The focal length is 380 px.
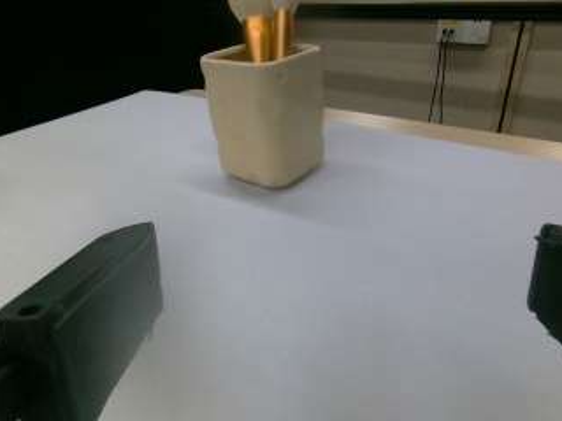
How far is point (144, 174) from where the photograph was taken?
395 mm

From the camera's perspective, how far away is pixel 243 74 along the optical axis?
285mm

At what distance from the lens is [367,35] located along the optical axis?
142.1 cm

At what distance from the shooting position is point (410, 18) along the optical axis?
0.99 m

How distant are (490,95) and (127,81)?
1.20m

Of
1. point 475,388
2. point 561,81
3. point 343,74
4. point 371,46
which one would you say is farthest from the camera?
point 343,74

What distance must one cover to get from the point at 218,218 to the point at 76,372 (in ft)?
0.82

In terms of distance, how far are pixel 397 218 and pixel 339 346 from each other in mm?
125

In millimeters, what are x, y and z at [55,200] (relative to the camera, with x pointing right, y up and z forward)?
(-207, 9, 367)

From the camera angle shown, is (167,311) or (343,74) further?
(343,74)

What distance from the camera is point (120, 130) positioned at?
516 mm

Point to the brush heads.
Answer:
(262,9)

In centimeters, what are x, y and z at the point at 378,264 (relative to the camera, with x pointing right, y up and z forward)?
(6.4, -3.5, 24.5)

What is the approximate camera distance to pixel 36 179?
16.18 inches

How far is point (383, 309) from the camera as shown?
212 mm

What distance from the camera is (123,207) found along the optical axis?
13.49 inches

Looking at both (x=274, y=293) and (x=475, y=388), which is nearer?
(x=475, y=388)
